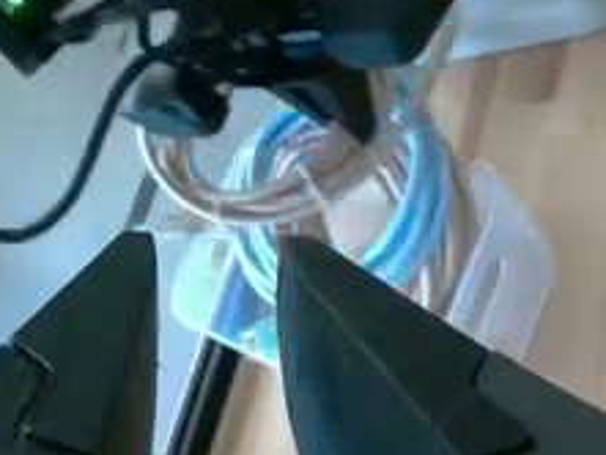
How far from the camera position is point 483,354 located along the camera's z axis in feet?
0.259

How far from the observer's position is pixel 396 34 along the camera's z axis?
337mm

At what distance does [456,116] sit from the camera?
60.3cm

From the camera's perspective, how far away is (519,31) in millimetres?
571

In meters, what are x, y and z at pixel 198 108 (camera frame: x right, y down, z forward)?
(-0.042, -0.048, 0.353)

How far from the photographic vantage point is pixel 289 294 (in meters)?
0.096

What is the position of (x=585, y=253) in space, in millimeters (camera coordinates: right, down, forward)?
(146, 12, 513)

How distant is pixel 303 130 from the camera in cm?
48.3

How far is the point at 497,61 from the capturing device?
60.0 centimetres

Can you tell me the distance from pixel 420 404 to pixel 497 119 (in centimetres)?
53.2

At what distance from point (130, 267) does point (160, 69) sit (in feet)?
0.891

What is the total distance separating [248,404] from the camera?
61.0 cm

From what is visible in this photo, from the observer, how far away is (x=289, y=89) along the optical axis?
16.46 inches

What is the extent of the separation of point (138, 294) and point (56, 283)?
2.378 m

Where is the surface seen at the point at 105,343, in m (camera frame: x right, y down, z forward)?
(-0.017, 0.010, 0.074)
